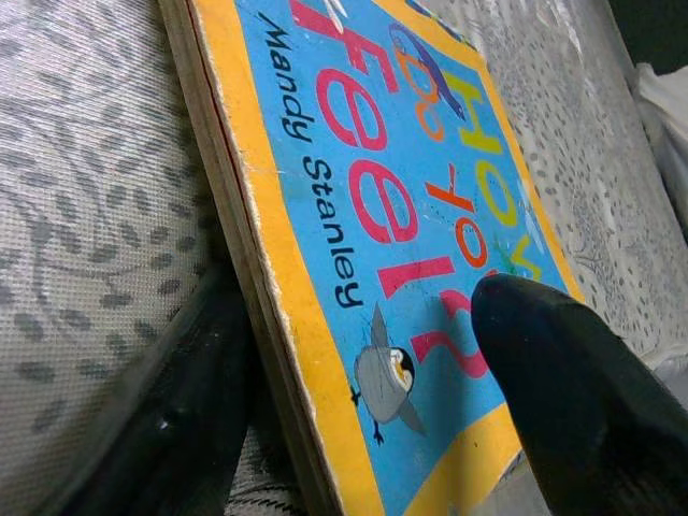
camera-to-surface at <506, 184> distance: 181 mm
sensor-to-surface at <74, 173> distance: 78 mm
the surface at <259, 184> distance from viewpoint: 80 mm
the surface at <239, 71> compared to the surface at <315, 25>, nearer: the surface at <239, 71>
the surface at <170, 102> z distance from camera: 94 mm
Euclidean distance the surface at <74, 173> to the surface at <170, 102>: 27 mm
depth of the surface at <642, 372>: 61 mm
